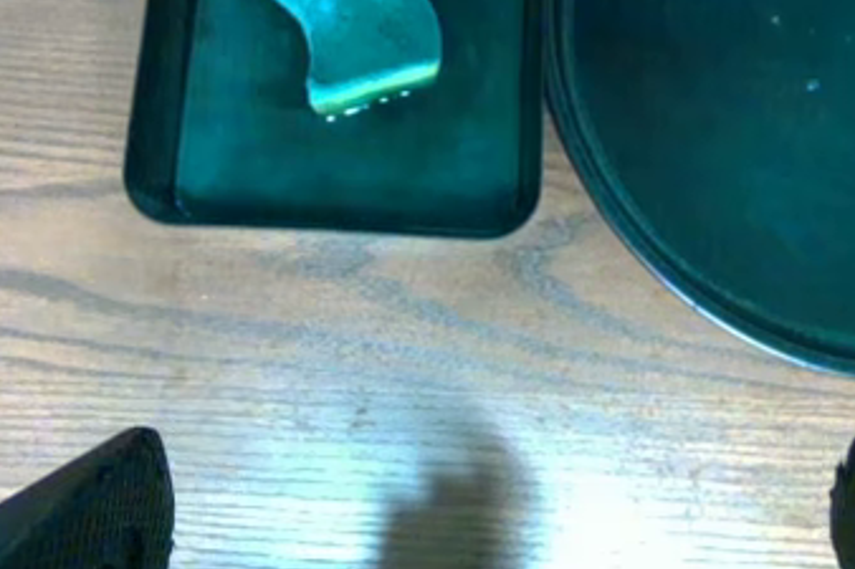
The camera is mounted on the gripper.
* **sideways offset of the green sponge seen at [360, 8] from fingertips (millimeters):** left: 68
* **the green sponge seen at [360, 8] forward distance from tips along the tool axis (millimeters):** 318
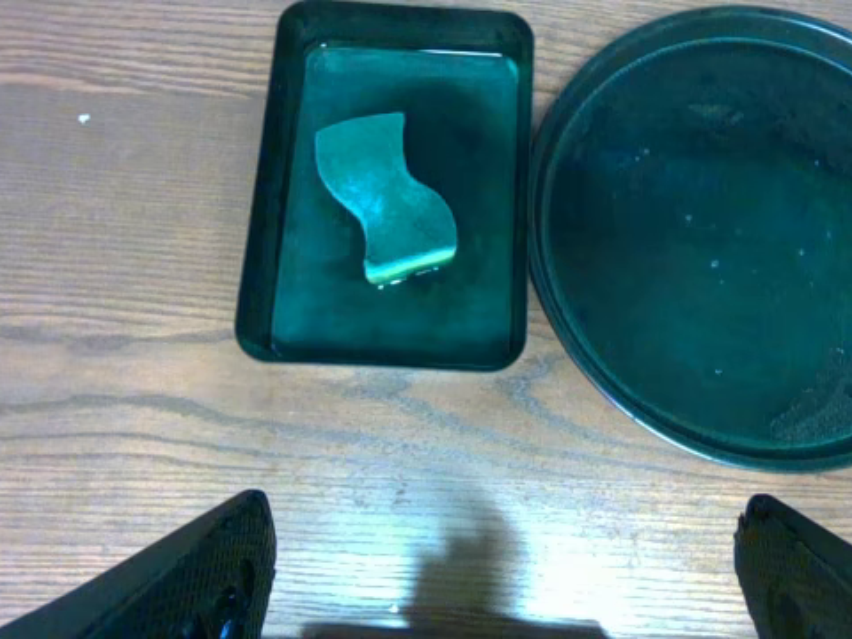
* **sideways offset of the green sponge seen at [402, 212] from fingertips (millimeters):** left: 71
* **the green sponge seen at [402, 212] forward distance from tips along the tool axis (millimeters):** 315
